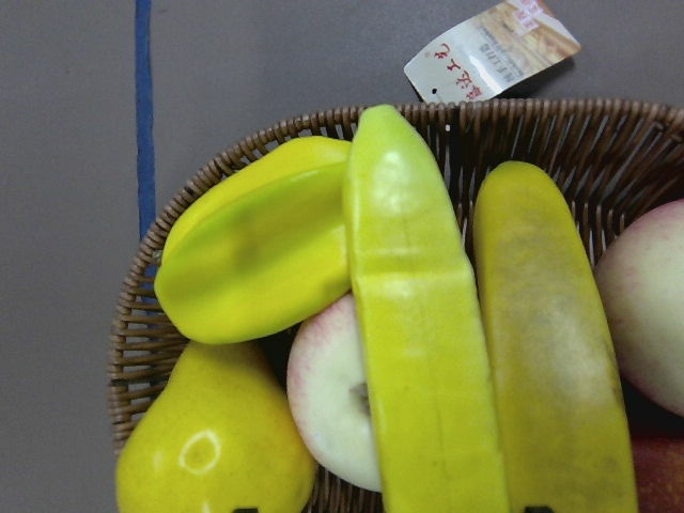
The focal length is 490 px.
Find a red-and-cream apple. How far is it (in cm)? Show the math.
Location: (326, 376)
Edge pixels: (317, 315), (339, 476)
Size in the image = sqrt((339 - 317)**2 + (476 - 315)**2) = 162 px
Physical size ~ 5.6 cm
Depth = focal length * physical size / size in the image = 490 * 5.6 / 162 = 16.9 cm
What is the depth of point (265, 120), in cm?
25.6
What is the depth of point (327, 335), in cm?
17.1
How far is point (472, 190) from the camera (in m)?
0.227
